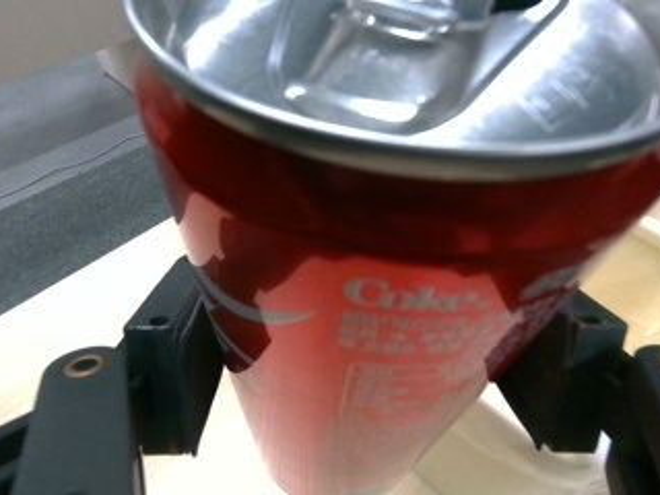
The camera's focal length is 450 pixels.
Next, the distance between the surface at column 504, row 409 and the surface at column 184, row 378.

Roughly 0.143 m.

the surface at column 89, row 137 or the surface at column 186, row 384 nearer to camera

The nearer one is the surface at column 186, row 384.

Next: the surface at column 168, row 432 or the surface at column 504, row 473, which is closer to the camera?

The surface at column 168, row 432, by the look of it.

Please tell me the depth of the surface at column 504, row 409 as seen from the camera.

Maybe 0.175 m.

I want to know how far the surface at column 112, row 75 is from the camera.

It's roughly 1.943 m from the lens.

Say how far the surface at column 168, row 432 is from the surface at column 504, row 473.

They're about 0.185 m apart.

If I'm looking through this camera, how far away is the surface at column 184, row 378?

Its depth is about 0.075 m.

